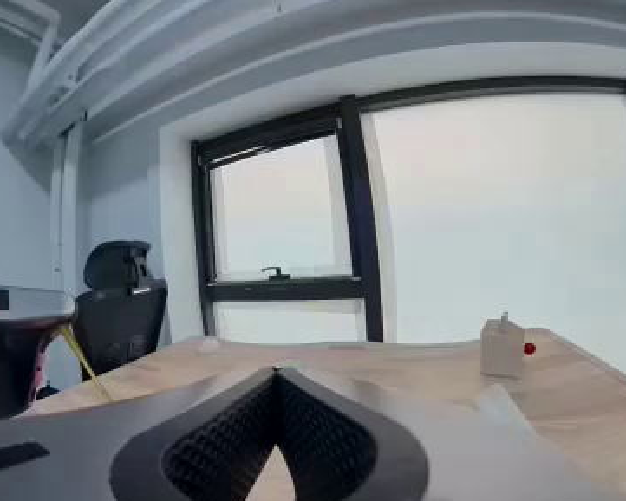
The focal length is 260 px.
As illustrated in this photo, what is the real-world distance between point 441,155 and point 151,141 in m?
1.39

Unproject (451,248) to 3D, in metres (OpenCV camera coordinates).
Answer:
(0.604, -0.003, 1.088)

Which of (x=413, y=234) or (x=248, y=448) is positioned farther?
(x=413, y=234)

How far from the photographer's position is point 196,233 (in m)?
1.31

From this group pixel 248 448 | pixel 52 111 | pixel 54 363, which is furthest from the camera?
pixel 54 363

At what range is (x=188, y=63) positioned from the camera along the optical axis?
95.2cm

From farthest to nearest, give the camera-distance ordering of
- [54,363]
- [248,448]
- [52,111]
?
[54,363], [52,111], [248,448]

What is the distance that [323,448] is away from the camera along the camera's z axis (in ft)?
0.26

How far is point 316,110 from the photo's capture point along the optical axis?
1.16 metres

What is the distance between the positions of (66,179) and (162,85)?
2.515 ft

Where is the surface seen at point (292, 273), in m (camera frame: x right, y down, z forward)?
(-0.101, 0.112, 1.283)

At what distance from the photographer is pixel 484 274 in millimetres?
1052

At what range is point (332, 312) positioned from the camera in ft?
4.01

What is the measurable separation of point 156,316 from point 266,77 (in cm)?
112.9

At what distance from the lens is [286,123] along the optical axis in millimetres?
1203

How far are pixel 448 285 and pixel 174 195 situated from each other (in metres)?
1.35

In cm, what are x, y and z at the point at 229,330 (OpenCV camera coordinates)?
(-44.9, 44.2, 136.5)

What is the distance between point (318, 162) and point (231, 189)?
19.54 inches

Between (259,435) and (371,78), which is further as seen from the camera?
(371,78)

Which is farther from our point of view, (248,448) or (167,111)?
(167,111)

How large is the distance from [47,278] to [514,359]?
2087mm

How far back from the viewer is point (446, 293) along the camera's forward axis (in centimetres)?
110.0

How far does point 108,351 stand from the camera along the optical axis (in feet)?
2.44
